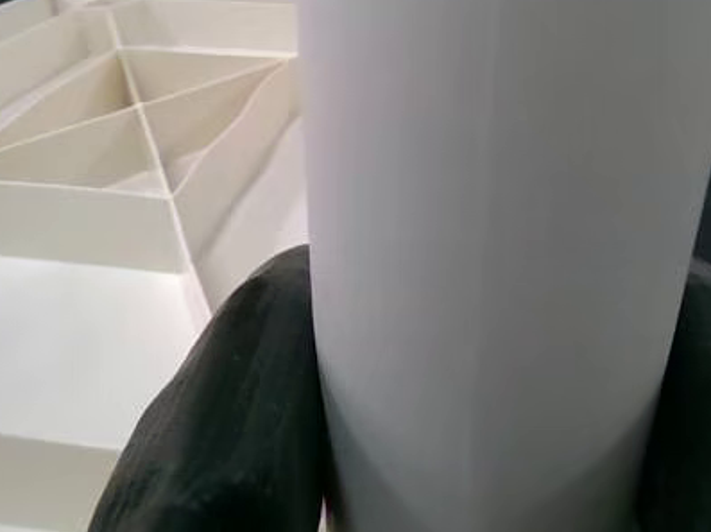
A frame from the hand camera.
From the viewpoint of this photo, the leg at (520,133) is 0.051 m away.
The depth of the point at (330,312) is 0.065 m.
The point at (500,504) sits 0.065 m from the camera.
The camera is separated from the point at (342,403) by 0.067 m.
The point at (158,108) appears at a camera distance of 0.323 m.
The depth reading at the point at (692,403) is 0.064 m.
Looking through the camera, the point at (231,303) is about 0.074 m away.
